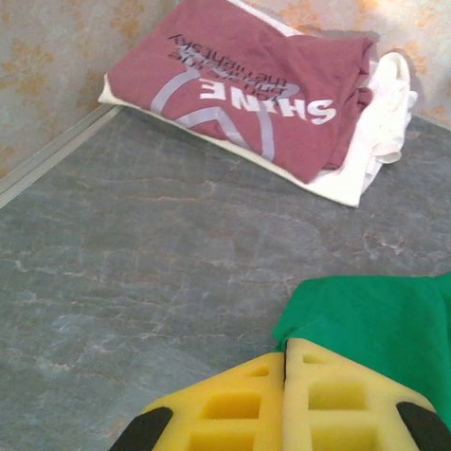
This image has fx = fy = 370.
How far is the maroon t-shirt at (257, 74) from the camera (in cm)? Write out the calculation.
Actual span ~ 23.6 cm
Edges: (155, 28), (356, 119)
Span in the image = sqrt((356 - 155)**2 + (119 - 28)**2) = 221 px
Depth = focal length * actual span / span in the image = 370 * 23.6 / 221 = 39.5 cm
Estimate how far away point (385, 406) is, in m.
0.063
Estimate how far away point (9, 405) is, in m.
0.211
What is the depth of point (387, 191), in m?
0.374
